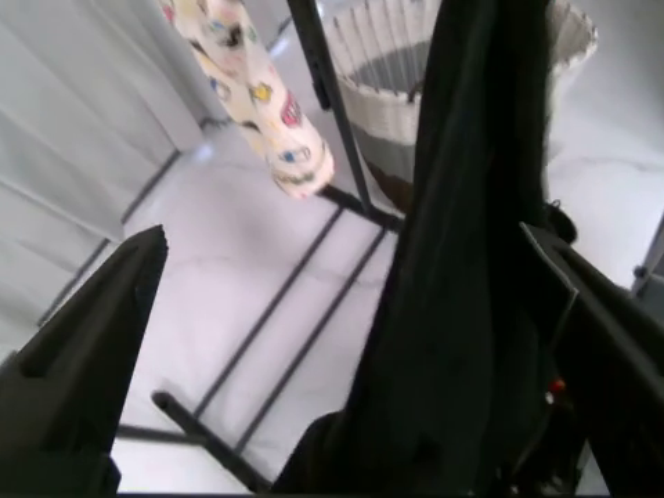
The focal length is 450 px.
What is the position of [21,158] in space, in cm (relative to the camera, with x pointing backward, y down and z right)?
(-111.5, -23.7, -81.1)

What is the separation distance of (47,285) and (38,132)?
0.465m

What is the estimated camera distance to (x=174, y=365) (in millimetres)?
1197

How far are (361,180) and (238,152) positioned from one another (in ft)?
1.856

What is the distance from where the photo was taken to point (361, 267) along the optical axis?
1.214m

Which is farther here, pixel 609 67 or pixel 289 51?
pixel 289 51

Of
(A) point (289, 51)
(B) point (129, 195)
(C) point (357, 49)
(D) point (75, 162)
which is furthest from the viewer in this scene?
(A) point (289, 51)

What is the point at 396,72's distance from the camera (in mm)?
1144

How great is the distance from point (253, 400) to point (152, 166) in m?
0.836

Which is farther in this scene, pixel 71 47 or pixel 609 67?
pixel 609 67

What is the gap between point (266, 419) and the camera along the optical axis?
109.2 centimetres

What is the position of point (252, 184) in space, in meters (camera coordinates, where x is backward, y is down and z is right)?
(-1.406, -0.202, -0.252)

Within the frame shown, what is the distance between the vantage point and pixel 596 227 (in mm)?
1119

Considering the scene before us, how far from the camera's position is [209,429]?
1.104 metres

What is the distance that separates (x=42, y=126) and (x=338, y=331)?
947mm

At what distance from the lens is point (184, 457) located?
108.8 cm

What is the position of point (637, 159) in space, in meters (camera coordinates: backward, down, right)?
(-1.168, -0.223, 0.759)

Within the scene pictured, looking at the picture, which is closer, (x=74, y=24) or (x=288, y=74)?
(x=74, y=24)

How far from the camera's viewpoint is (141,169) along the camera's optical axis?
4.684 ft

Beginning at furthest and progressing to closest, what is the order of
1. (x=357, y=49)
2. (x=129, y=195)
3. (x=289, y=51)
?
1. (x=289, y=51)
2. (x=129, y=195)
3. (x=357, y=49)

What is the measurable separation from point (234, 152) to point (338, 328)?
2.290 feet

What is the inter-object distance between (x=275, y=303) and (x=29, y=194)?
0.727 m

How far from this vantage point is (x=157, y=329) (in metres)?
1.250
